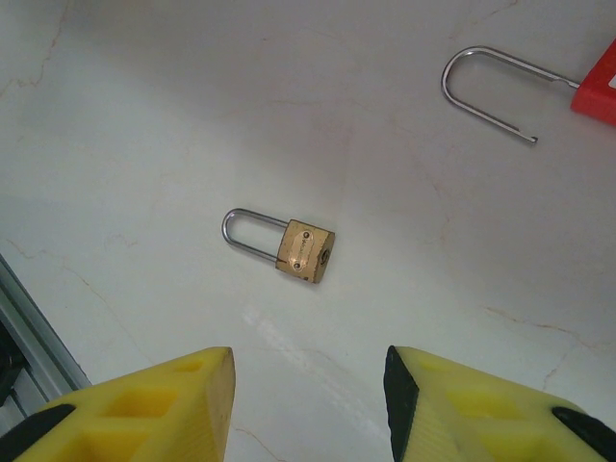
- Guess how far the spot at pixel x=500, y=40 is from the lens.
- 0.185 metres
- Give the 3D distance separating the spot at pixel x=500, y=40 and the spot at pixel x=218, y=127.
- 0.172 metres
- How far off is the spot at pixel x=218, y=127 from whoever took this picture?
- 0.256 metres
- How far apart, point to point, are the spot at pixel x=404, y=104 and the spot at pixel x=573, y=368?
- 0.147 metres
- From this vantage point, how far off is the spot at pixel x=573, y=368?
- 0.160 metres
